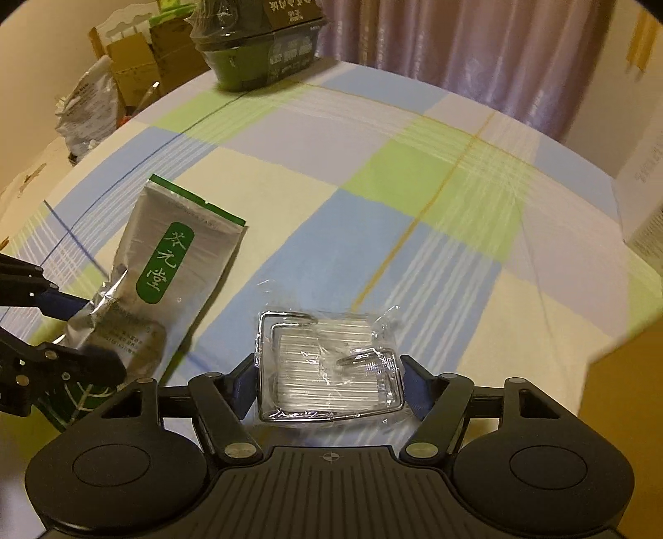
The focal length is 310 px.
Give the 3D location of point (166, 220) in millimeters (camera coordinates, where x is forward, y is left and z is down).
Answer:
(179, 107, -43)

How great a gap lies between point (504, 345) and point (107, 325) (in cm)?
24.1

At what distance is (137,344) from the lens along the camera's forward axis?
149 millimetres

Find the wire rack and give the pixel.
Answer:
(331,365)

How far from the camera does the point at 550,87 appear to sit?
2.514 ft

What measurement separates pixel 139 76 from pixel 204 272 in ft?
3.465

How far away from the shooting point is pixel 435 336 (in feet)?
0.608

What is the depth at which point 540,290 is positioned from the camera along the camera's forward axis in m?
0.202

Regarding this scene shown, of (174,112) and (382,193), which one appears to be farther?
(174,112)

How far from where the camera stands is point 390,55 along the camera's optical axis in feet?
3.358

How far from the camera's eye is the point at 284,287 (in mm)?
203

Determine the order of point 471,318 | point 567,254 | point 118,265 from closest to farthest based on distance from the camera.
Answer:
point 118,265
point 471,318
point 567,254

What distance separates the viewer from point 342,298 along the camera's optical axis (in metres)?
0.199

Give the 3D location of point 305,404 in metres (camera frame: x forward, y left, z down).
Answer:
(0.124, 0.011, 0.050)

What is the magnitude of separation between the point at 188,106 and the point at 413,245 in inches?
14.23

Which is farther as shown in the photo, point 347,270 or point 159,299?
point 347,270

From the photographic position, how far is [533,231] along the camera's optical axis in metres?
0.232

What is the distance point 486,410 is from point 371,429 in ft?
0.286

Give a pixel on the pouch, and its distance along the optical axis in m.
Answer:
(174, 265), 0.173 m
